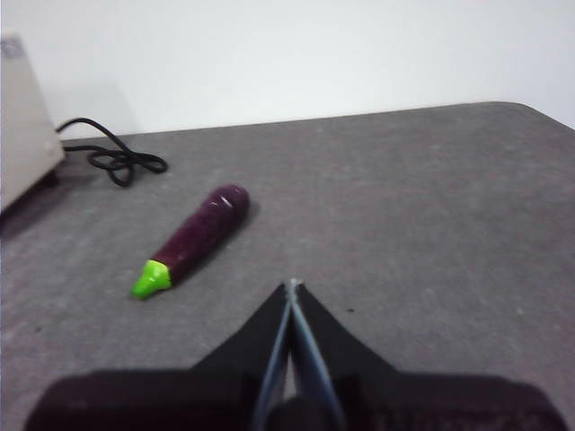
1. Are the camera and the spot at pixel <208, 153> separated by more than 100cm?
nope
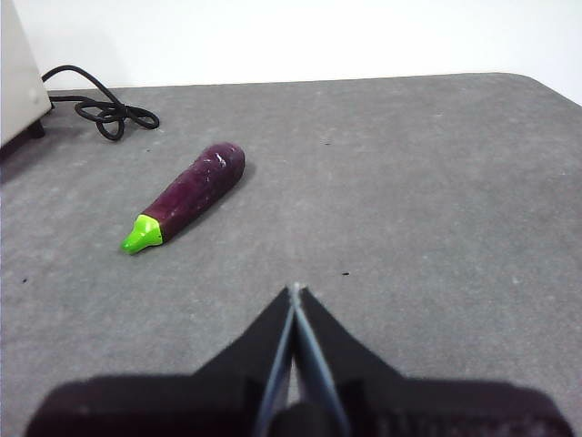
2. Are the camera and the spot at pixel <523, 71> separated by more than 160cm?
nope
